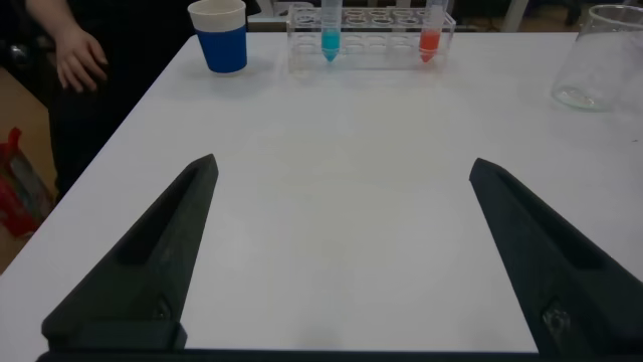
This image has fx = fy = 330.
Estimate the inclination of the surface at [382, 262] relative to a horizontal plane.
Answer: 0°
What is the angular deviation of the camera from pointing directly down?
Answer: 46°
